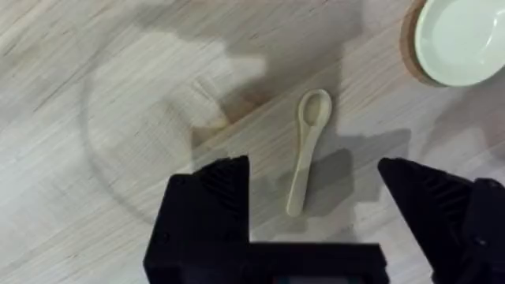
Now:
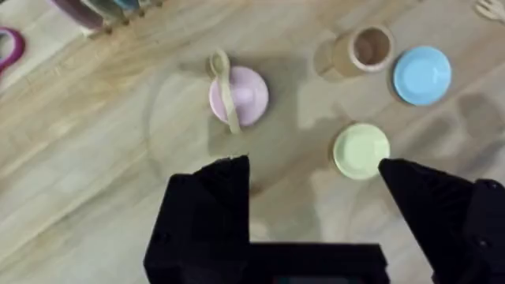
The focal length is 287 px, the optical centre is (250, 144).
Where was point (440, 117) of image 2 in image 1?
out of view
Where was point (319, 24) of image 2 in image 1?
out of view
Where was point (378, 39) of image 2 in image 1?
out of view
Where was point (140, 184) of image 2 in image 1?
[44, 69]
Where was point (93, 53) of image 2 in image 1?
out of view
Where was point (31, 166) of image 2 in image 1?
out of view
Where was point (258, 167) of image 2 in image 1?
[267, 52]
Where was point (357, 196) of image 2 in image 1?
[437, 118]
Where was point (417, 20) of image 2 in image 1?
out of view
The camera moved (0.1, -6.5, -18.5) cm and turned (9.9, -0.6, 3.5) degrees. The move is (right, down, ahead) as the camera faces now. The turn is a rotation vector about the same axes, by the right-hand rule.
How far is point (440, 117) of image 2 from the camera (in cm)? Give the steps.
Match in image 1: out of view, so can't triangulate
Depth ≈ 41.2 cm
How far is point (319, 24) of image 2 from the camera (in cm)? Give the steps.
Match in image 1: out of view, so can't triangulate
Depth ≈ 39.0 cm
